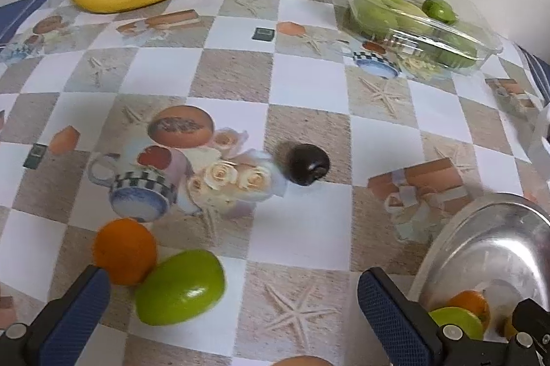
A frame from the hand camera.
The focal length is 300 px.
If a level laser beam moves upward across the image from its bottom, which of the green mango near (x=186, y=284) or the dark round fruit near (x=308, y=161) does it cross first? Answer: the green mango
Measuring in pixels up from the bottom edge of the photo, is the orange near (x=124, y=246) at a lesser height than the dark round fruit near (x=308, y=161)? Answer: yes
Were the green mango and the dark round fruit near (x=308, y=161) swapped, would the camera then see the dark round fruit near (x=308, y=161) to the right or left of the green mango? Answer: left
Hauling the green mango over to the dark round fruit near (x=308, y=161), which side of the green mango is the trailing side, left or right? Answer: left
